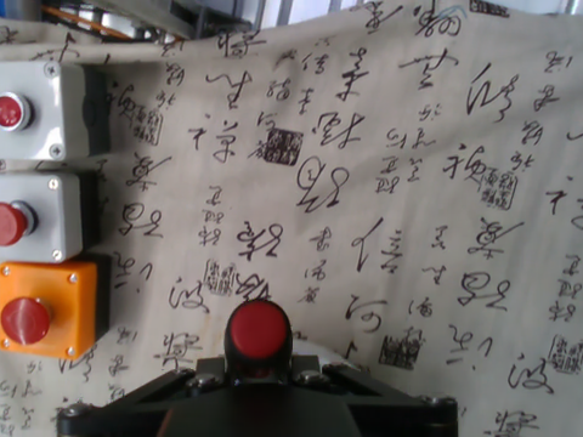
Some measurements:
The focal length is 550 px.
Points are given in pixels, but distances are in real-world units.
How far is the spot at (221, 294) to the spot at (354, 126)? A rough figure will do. The distance separating the spot at (221, 294) and the spot at (354, 126) is roughly 190 mm.
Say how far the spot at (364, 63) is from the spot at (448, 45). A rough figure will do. The direct distance between the spot at (364, 63) and the spot at (448, 45) works out to 66 mm.
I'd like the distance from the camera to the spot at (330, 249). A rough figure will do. The distance from the camera to the spot at (330, 249) is 483 mm.
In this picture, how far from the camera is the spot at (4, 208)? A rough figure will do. Judging by eye, the spot at (4, 208) is 407 mm from the camera.
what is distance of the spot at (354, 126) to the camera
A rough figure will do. The spot at (354, 126) is at a depth of 456 mm.
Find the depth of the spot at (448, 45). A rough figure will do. The camera sees the spot at (448, 45) at a depth of 444 mm.
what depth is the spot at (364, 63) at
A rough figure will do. The spot at (364, 63) sits 454 mm from the camera.
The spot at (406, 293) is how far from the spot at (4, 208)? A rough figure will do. Going straight from the spot at (4, 208) to the spot at (406, 293) covers 333 mm.
